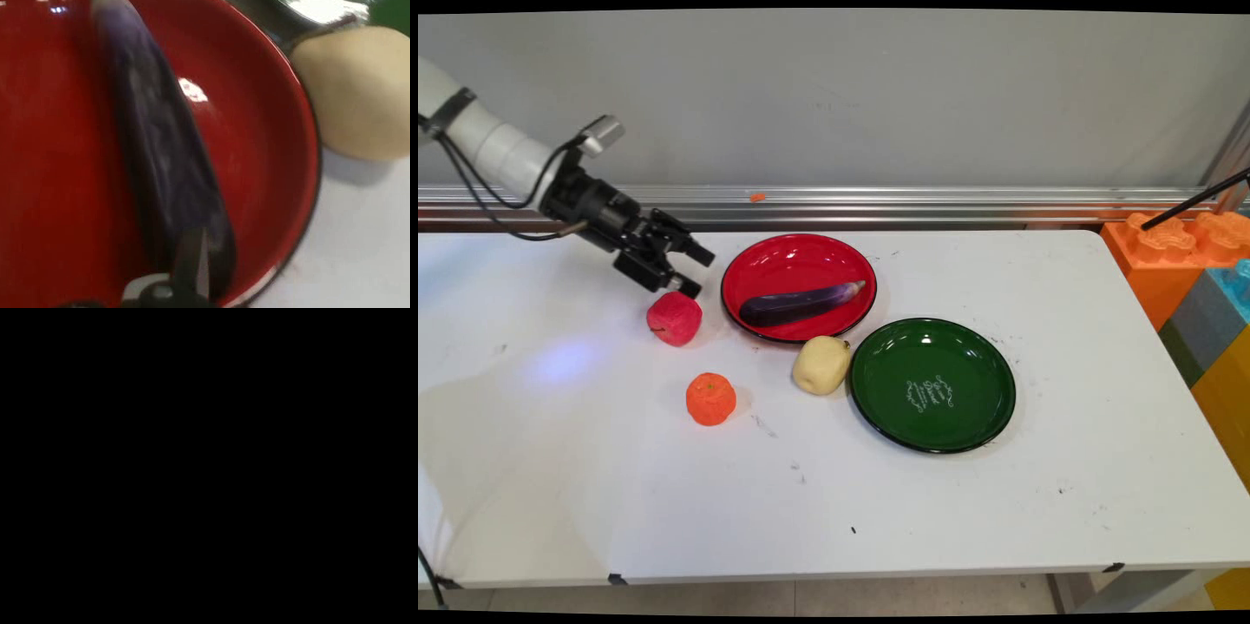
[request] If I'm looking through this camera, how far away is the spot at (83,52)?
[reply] Roughly 38.2 cm.
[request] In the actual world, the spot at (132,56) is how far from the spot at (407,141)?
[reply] Straight line: 15.7 cm.
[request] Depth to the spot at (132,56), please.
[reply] 34.2 cm from the camera.
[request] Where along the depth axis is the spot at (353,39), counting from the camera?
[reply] Around 35.3 cm.
